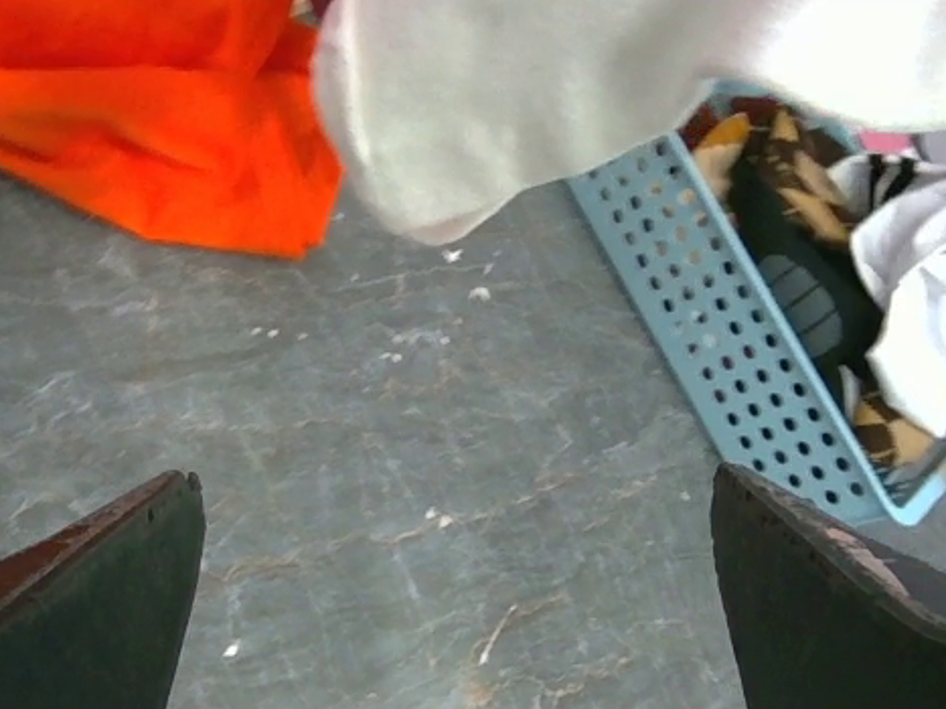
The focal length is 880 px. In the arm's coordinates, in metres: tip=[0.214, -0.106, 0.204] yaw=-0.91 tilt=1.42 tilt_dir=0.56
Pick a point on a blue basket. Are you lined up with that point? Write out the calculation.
Blue basket: pixel (770, 412)
Going straight down, the gripper lands at: (136, 674)
Error right in the image ≈ 0.297 m
Error up in the image ≈ 0.158 m
Image right, in the arm's axes = (cos(yaw), sin(yaw)) = (cos(-0.91), sin(-0.91)) = (0.614, -0.790)
Image up, in the arm's axes = (-sin(yaw), cos(yaw)) = (0.790, 0.614)
Move = error right * image right + error up * image up = 0.297 * (0.614, -0.790) + 0.158 * (0.790, 0.614) = (0.307, -0.138) m
Target = tip + move = (0.214, -0.106) + (0.307, -0.138) = (0.521, -0.244) m
Distance to move = sqrt(0.307^2 + (-0.138)^2) = 0.337 m
Lined up (within 0.02 m)? 0.337 >= 0.02, so no
